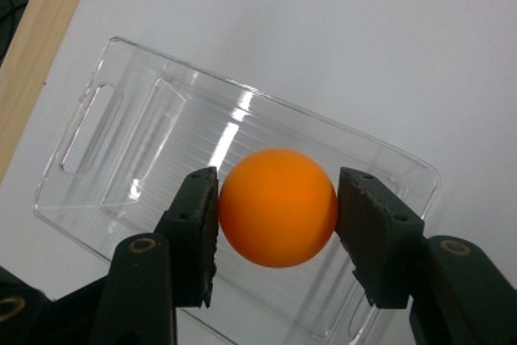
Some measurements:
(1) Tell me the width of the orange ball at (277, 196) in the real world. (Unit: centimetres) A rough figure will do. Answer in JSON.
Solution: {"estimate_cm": 3}
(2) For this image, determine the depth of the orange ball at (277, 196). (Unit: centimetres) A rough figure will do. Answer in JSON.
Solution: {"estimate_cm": 8}
